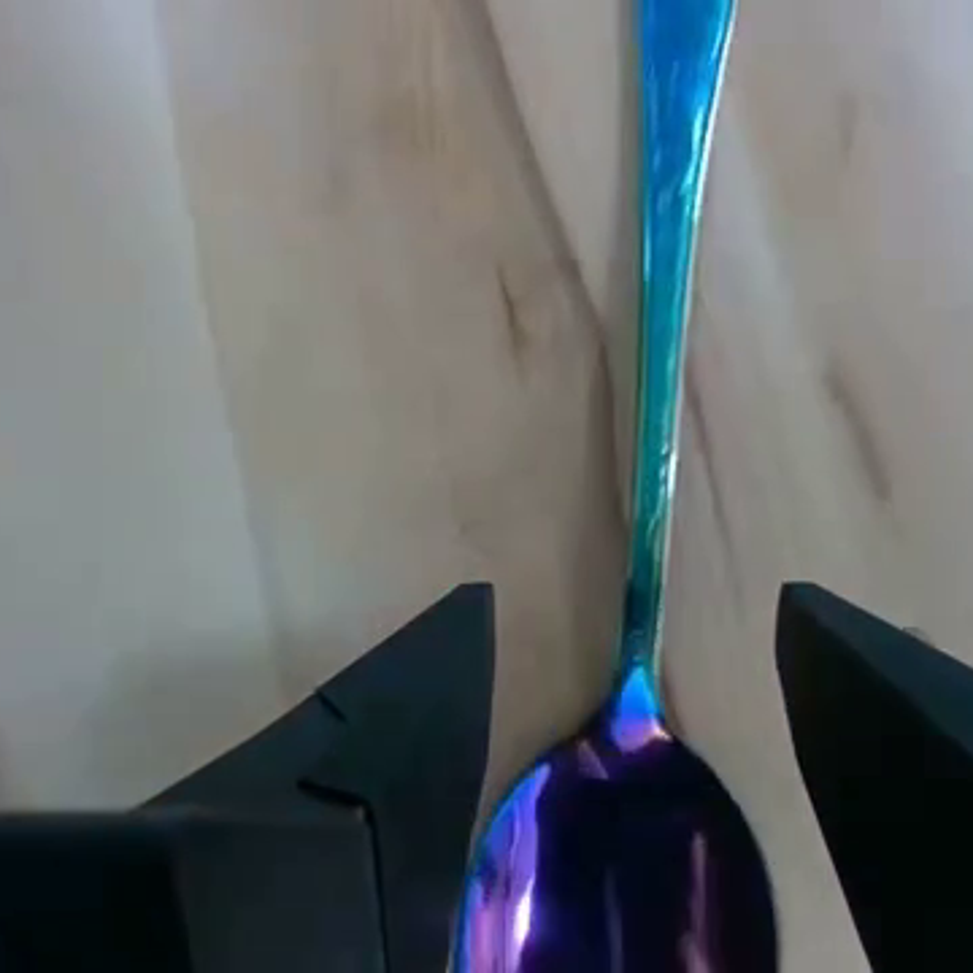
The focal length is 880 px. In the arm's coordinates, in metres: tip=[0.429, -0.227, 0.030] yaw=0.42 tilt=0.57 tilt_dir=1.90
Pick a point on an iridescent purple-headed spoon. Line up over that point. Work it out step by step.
Iridescent purple-headed spoon: at (617, 887)
Spot straight below the gripper: (637, 642)
Error right in the picture ≈ -0.003 m
Error up in the picture ≈ -0.034 m
Picture right, in the arm's axes = (cos(yaw), sin(yaw)) = (cos(0.42), sin(0.42)) = (0.913, 0.408)
Picture up, in the arm's axes = (-sin(yaw), cos(yaw)) = (-0.408, 0.913)
Move = error right × picture right + error up × picture up = -0.003 × (0.913, 0.408) + (-0.034) × (-0.408, 0.913) = (0.011, -0.032) m
Goal = tip + move = (0.429, -0.227) + (0.011, -0.032) = (0.440, -0.259) m
Distance to move = √(0.011² + (-0.032)²) = 0.034 m
Lined up before the move (within 0.02 m)? 0.034 ≥ 0.02, so no
